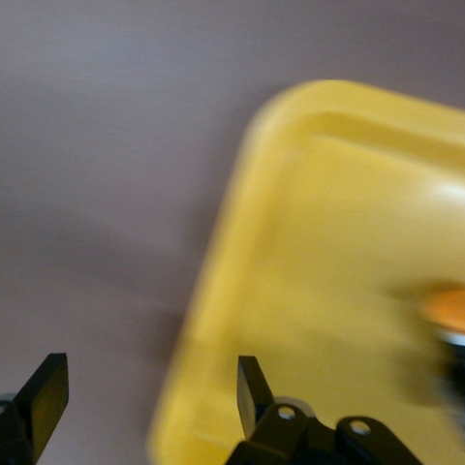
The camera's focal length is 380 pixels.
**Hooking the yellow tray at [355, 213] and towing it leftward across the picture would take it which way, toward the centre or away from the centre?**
Toward the centre.

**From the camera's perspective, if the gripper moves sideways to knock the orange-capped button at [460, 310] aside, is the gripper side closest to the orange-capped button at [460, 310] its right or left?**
Right.

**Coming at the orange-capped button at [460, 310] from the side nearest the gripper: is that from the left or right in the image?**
Left.

